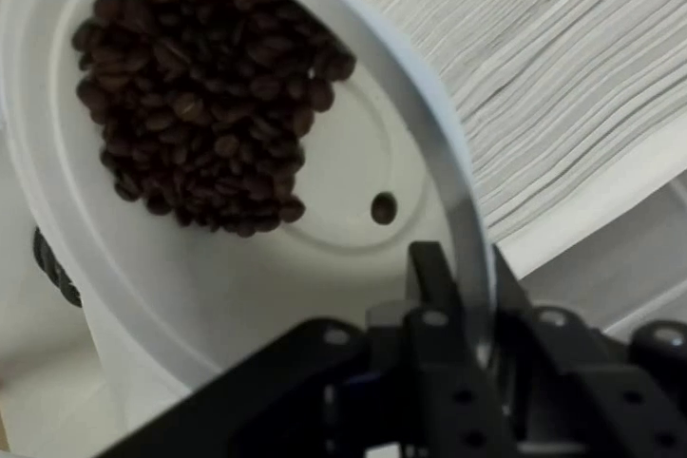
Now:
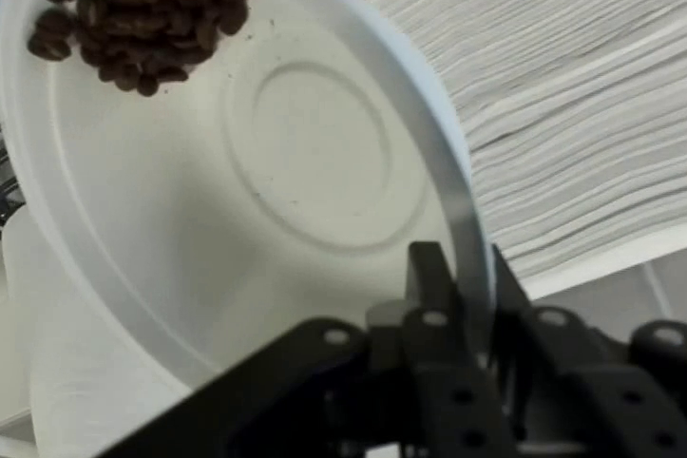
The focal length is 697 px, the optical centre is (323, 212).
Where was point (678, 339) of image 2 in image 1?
on the gripper
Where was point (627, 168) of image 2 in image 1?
[613, 85]
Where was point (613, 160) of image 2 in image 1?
[598, 82]
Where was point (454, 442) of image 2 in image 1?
on the gripper
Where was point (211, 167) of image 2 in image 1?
hidden
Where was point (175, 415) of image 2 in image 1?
on the gripper
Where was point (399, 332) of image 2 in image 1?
on the gripper
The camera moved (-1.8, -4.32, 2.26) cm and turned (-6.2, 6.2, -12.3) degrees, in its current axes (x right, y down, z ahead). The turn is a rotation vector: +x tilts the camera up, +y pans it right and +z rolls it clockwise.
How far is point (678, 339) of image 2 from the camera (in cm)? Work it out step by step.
Same point in image 1: it moves with the camera, so can't triangulate
Depth by eye ≈ 11.8 cm
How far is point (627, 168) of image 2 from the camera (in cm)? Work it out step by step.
Same point in image 1: (613, 85)
Lens distortion: small
Without the rotation = (613, 85) rotated by (6.2, -6.2, 12.3) degrees = (561, 69)
Disparity in y = 69 - 168 = -99 px
Pixels from centre = 69 - 212 = -143 px
Depth = (focal length * move down - pixels from centre * move ahead) / disparity = (697 * (-4.32) - (-143) * 2.26) / (-99) = (-3011.04 - (-323.18)) / (-99) = -2687.86 / (-99) = 27.2 cm
